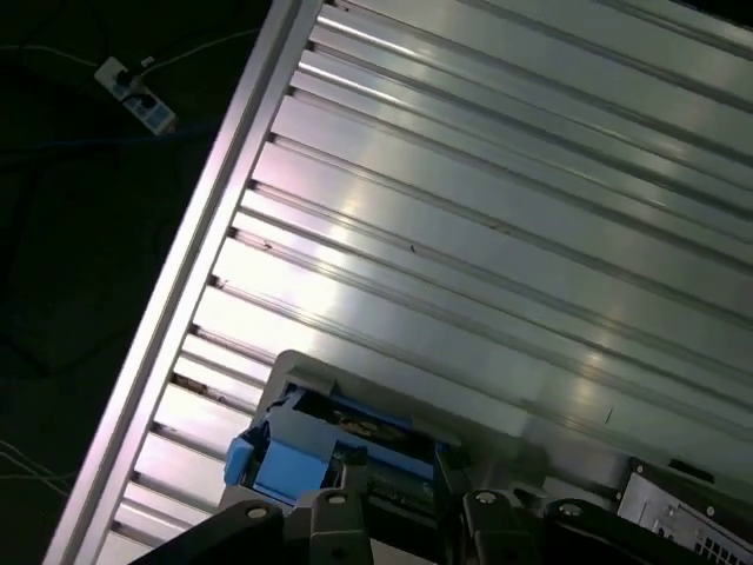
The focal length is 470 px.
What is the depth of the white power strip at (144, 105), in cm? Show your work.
True span: about 24.5 cm
Opposite edges: (102, 66), (172, 131)
Apparent span = sqrt((172 - 102)^2 + (131 - 66)^2) = 96 px
Distance from the camera = focal length * true span / apparent span = 470 * 24.5 / 96 = 119.9 cm
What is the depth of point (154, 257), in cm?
117.4
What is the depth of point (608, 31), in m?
0.365
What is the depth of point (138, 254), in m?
1.175
